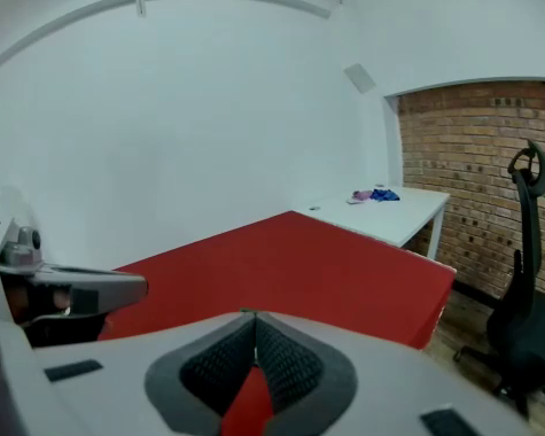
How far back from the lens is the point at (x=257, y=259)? That's 0.564 m.
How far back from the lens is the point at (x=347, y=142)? That's 1.129 m.
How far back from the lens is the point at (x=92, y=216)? That's 0.546 m.
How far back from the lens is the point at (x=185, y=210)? That's 0.748 m.
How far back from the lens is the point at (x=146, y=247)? That's 0.685 m.
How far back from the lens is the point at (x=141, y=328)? That's 0.308 m.
